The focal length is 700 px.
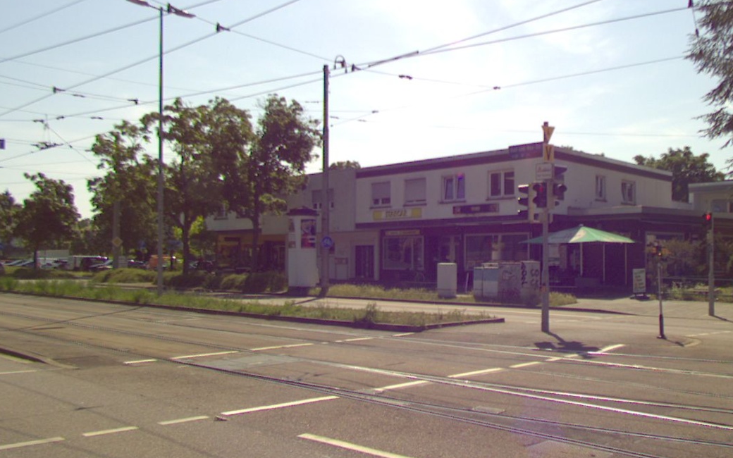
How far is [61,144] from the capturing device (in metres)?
26.5

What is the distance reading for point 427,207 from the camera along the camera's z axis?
38.8 meters

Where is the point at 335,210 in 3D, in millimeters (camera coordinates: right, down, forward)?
(-1813, -1119, 44649)

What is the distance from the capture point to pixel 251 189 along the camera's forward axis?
154 ft

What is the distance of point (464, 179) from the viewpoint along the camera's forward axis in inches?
1449

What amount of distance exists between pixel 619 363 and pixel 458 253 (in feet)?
99.5

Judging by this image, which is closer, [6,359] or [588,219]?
[6,359]

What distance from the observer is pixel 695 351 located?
37.9 ft

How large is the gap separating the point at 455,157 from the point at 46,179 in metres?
45.2

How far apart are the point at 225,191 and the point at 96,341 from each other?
25.1 m

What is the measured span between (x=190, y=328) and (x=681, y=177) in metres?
50.6

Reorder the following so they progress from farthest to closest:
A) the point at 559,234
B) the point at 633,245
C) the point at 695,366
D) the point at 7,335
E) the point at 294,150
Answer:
1. the point at 294,150
2. the point at 633,245
3. the point at 559,234
4. the point at 7,335
5. the point at 695,366

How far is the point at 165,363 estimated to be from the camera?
448 inches

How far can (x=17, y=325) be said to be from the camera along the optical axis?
18728 mm

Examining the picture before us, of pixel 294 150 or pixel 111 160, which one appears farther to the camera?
pixel 111 160

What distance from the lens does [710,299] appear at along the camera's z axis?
24417mm

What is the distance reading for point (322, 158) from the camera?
3471 cm

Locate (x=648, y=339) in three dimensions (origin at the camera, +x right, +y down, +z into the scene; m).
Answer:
(5.58, 2.14, 13.35)

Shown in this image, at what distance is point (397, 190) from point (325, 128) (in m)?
7.47

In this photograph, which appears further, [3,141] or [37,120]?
[3,141]

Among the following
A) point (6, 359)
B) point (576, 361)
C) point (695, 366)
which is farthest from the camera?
point (6, 359)

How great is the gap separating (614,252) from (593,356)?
77.6 feet

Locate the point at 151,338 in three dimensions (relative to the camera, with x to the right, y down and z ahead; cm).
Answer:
(-432, 218, 1494)
